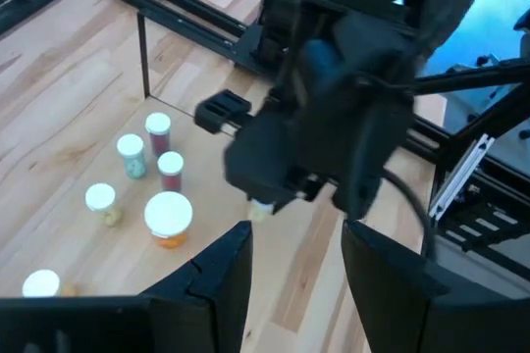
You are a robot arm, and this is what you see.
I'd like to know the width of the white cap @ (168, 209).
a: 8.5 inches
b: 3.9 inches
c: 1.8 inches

c: 1.8 inches

